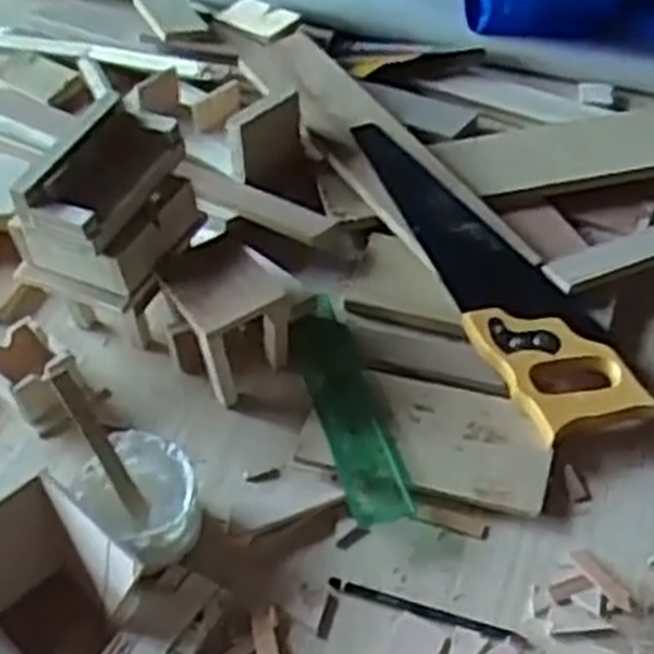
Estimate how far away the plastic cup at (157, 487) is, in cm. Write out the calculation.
Opposite edges: (91, 458), (188, 553)
Real span across the line of sight ≈ 9.9 cm
Span in pixels = sqrt((188 - 91)^2 + (553 - 458)^2) = 136 px
Focal length ≈ 960 px
Depth = focal length * real span / span in pixels = 960 * 9.9 / 136 = 69.9 cm
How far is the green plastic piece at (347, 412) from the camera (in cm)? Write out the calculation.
Opposite edges: (317, 296), (397, 519)
Real span across the line of sight ≈ 19.3 cm
Span in pixels = sqrt((397 - 317)^2 + (519 - 296)^2) = 237 px
Depth = focal length * real span / span in pixels = 960 * 19.3 / 237 = 78.2 cm
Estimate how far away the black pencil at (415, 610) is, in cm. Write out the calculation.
Opposite edges: (327, 582), (525, 640)
Real span across the line of sight ≈ 14.3 cm
Span in pixels = sqrt((525 - 327)^2 + (640 - 582)^2) = 206 px
Depth = focal length * real span / span in pixels = 960 * 14.3 / 206 = 66.6 cm
